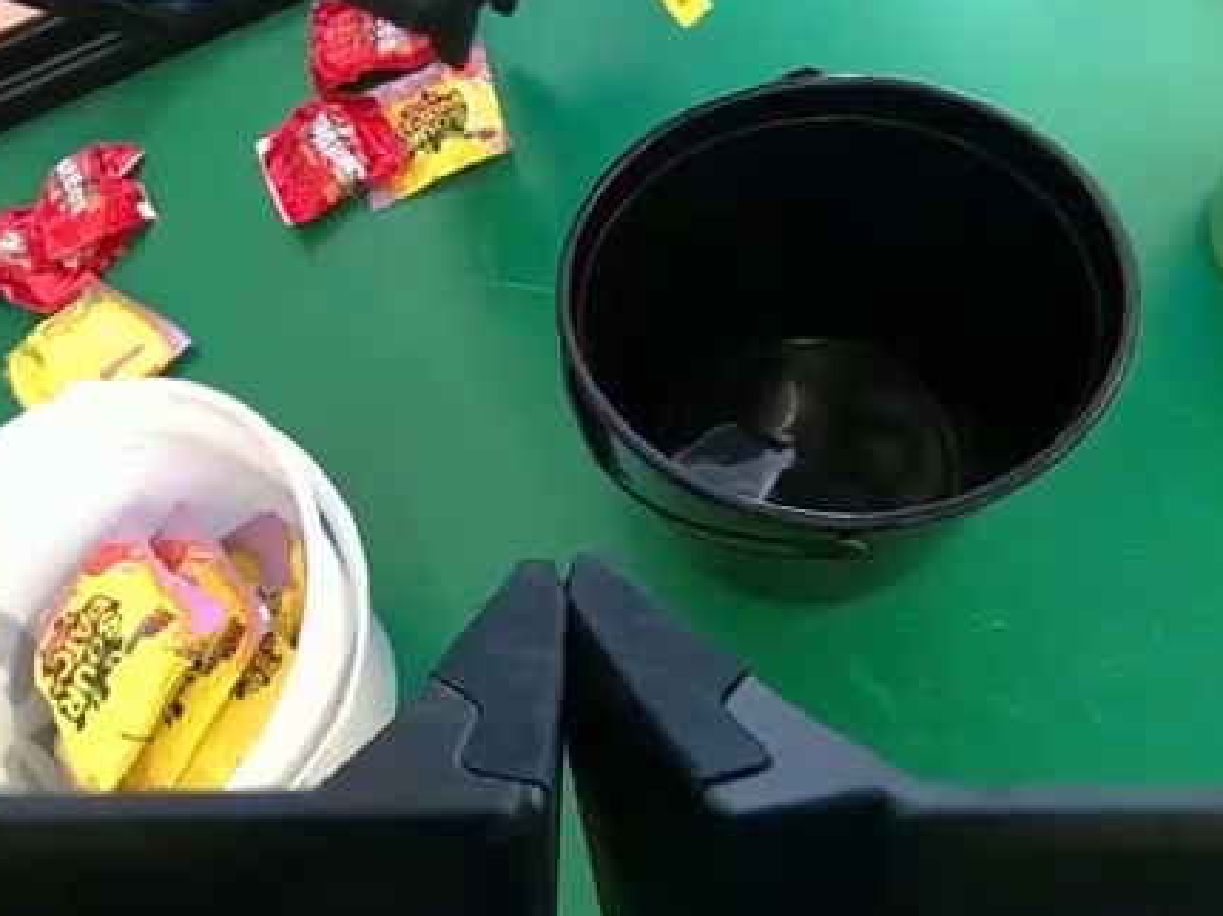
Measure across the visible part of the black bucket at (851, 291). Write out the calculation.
True span ≈ 14.8 cm
Edge pixels: (583, 435), (1090, 182)
Span in pixels = √((1090 − 583)² + (435 − 182)²) = 567 px
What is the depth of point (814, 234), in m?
0.32
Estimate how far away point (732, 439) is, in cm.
35.2
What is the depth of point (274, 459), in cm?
27.1
